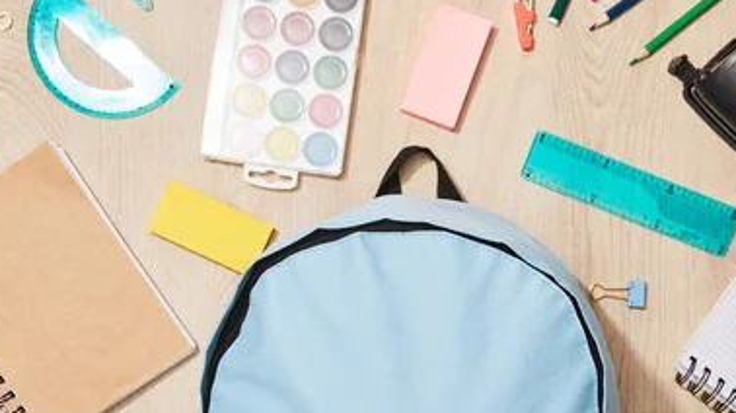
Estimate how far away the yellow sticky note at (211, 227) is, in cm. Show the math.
Edges: (158, 204), (262, 252)
Actual size ≈ 9.3 cm
Apparent size = √((262 - 158)² + (252 - 204)²) = 115 px
Focal length ≈ 1100 px
Distance from the camera = focal length · actual size / apparent size = 1100 · 9.3 / 115 = 89.0 cm
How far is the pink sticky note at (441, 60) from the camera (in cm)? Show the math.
Edges: (466, 11), (426, 122)
Actual size ≈ 9.5 cm
Apparent size = √((466 - 426)² + (122 - 11)²) = 118 px
Distance from the camera = focal length · actual size / apparent size = 1100 · 9.5 / 118 = 88.6 cm
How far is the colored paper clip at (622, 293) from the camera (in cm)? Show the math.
Edges: (587, 291), (647, 295)
Actual size ≈ 4.9 cm
Apparent size = √((647 - 587)² + (295 - 291)²) = 60 px
Distance from the camera = focal length · actual size / apparent size = 1100 · 4.9 / 60 = 89.8 cm
